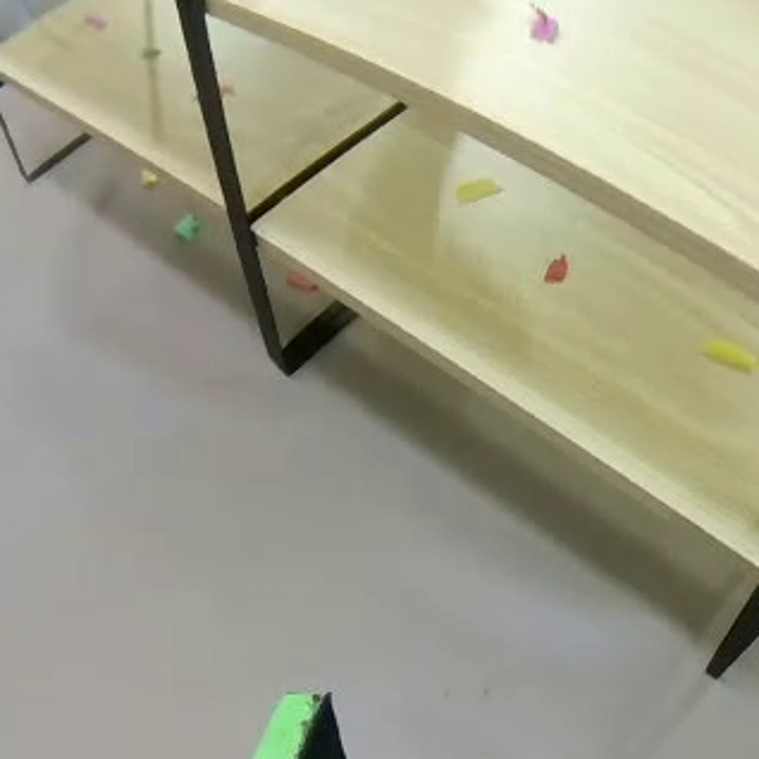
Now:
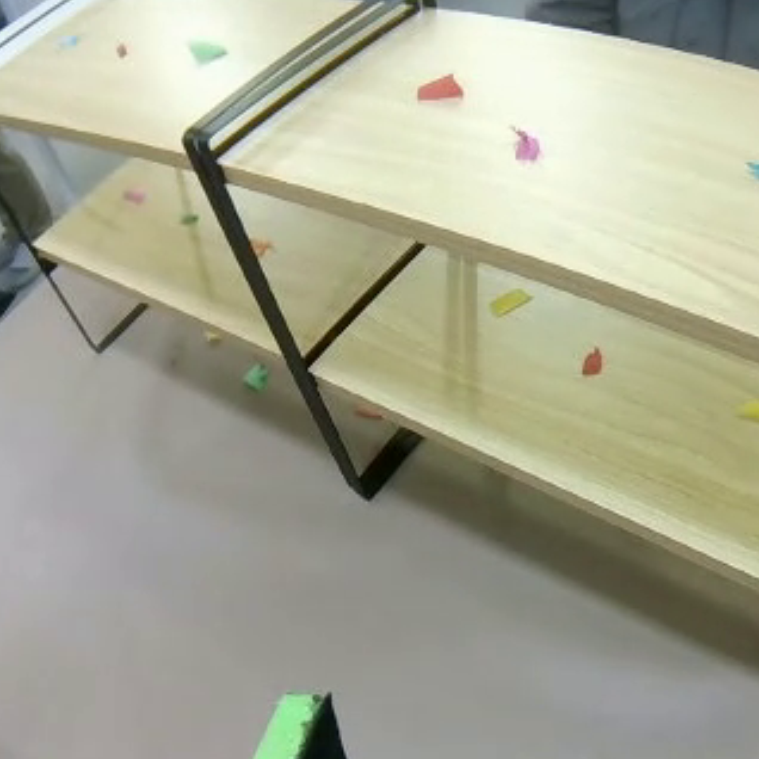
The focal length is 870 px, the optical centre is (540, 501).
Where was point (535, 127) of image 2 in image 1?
[556, 9]
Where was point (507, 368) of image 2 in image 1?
[463, 260]
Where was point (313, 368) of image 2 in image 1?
[256, 227]
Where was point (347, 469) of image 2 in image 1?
[271, 339]
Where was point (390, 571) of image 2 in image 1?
[302, 454]
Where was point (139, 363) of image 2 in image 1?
[69, 199]
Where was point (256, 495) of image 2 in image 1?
[171, 353]
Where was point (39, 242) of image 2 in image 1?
out of view
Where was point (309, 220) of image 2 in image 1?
[276, 72]
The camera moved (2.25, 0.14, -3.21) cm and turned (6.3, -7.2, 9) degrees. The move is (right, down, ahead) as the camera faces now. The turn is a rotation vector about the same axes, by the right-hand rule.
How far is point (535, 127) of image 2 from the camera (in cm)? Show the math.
Match in image 1: (556, 9)
Lens distortion: too large to triangulate
Depth by eye ≈ 39.5 cm
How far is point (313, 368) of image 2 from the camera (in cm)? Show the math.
Match in image 1: (256, 227)
Lens distortion: too large to triangulate
Depth by eye ≈ 54.9 cm
